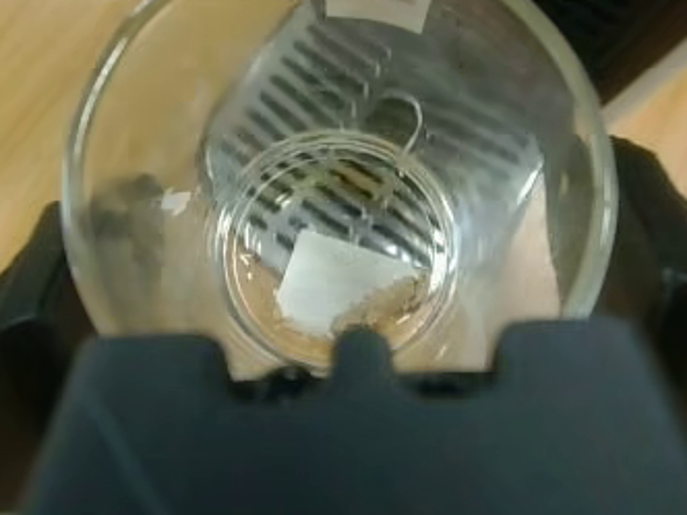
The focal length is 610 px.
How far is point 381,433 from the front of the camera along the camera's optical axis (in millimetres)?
50

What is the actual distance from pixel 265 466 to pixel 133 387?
0.048ft

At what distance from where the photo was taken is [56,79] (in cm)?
19.1

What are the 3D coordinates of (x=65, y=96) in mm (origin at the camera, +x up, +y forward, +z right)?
(51, 190, -88)

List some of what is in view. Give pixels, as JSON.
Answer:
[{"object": "clear glass tumbler", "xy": [338, 143]}]

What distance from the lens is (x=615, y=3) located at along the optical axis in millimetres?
112

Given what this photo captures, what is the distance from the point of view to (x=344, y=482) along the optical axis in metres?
0.048

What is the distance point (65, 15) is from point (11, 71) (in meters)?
0.025

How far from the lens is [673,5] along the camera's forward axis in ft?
0.346

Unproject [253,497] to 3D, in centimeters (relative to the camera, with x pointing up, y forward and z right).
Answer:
(-1.8, 4.8, -0.7)

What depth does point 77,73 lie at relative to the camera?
0.626 feet

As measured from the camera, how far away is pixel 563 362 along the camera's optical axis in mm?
54

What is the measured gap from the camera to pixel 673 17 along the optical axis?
109mm
